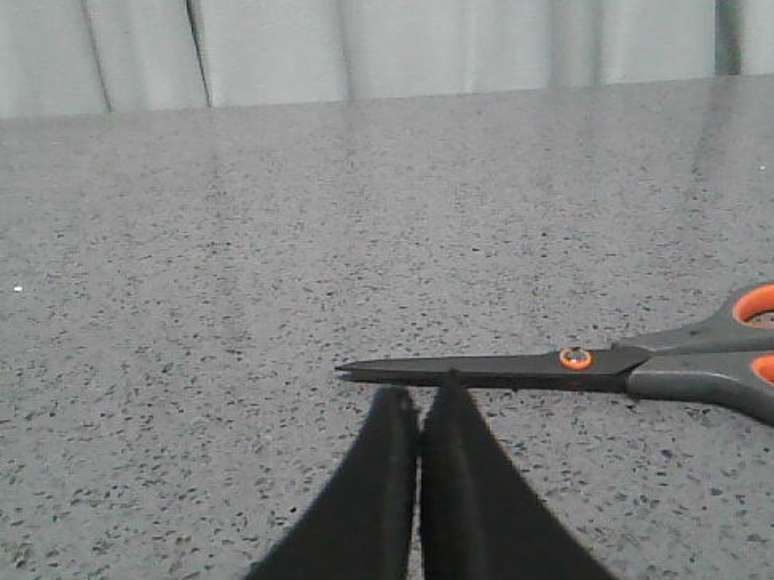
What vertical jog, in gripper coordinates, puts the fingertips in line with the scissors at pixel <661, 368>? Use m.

0.064 metres down.

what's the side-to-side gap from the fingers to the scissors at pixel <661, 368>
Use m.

0.080 metres right.

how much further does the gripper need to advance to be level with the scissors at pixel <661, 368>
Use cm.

~12.6 centimetres.

